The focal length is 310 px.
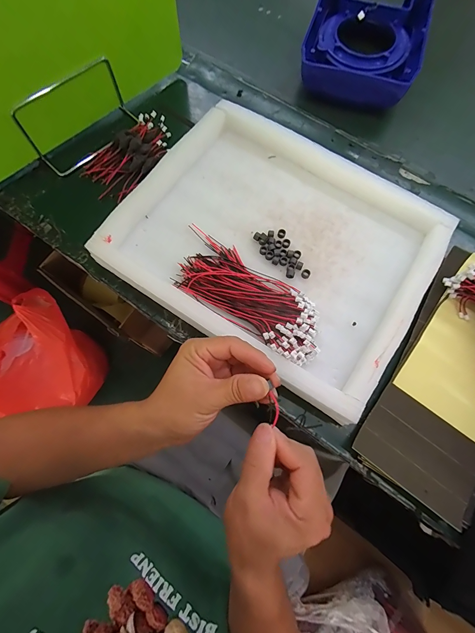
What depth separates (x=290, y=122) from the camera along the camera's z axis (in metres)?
0.469

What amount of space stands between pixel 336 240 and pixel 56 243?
364 mm

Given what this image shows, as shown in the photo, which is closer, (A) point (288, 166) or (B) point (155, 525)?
(B) point (155, 525)

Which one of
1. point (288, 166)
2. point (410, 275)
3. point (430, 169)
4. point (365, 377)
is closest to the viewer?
point (365, 377)

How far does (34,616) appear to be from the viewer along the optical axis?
18.6cm

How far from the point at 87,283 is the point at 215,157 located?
1.976 ft

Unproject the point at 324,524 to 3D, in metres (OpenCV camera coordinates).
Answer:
(0.059, 0.142, 0.210)

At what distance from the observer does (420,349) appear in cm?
36.2

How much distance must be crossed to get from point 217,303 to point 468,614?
0.384 meters

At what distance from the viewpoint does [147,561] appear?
0.950 feet

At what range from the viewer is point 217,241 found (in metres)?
0.387

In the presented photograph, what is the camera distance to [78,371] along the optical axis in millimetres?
919

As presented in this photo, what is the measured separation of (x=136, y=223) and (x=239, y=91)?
296 mm

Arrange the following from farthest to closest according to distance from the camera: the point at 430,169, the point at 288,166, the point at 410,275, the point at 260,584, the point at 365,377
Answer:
the point at 430,169 → the point at 288,166 → the point at 410,275 → the point at 365,377 → the point at 260,584

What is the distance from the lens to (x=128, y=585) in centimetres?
26.3

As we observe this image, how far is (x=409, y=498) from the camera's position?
32.2cm

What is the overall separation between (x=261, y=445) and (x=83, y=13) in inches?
18.07

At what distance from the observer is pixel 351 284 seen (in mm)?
378

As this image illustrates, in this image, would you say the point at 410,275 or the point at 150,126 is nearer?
the point at 410,275

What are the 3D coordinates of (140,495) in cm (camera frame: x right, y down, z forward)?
(-11.6, 21.3, 36.5)

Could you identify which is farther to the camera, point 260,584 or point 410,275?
point 410,275

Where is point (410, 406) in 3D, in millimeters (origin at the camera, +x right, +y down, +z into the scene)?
(195, 101, 345)

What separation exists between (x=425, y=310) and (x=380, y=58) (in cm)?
39.9
